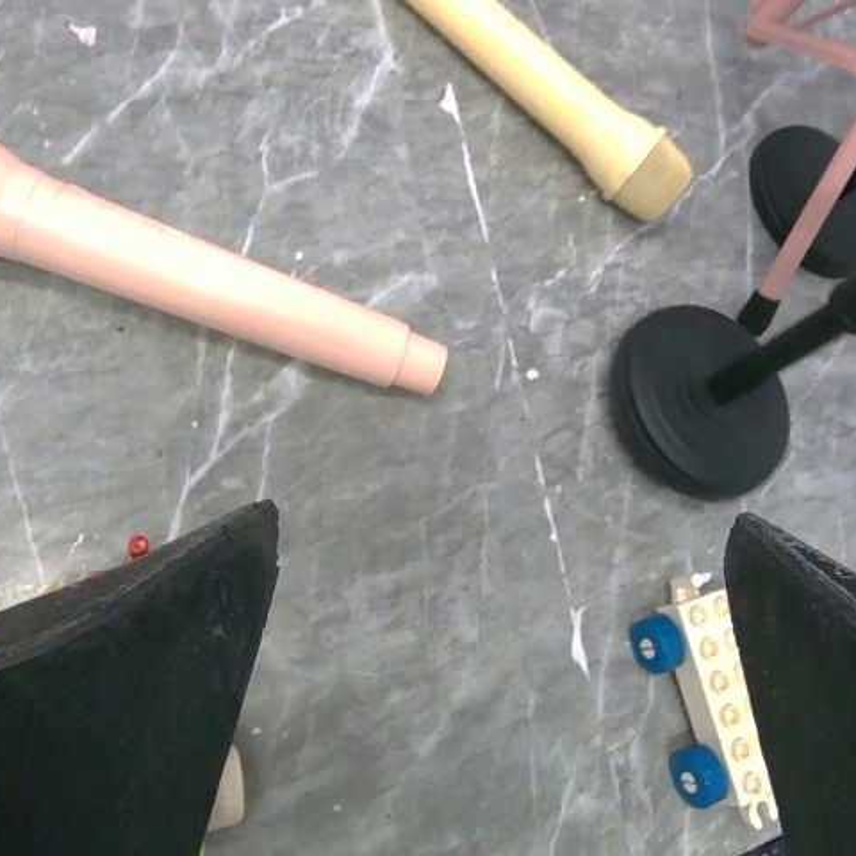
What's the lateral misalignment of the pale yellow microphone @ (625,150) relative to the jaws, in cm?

5.5 cm to the right

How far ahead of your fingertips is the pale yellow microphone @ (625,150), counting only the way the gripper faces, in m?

~0.309 m

